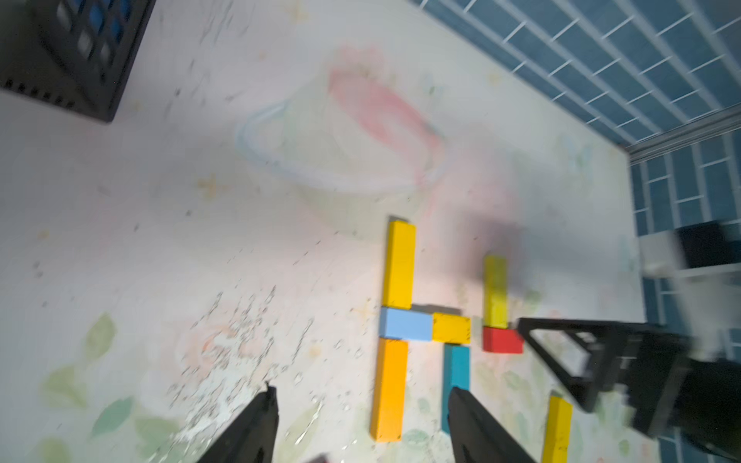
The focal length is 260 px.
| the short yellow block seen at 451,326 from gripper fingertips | 0.235 metres. |
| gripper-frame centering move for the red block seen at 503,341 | 0.179 metres right, 0.166 metres down. |
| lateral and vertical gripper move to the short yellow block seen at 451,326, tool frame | 0.103 metres right, 0.129 metres down. |
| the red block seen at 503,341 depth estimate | 0.334 metres. |
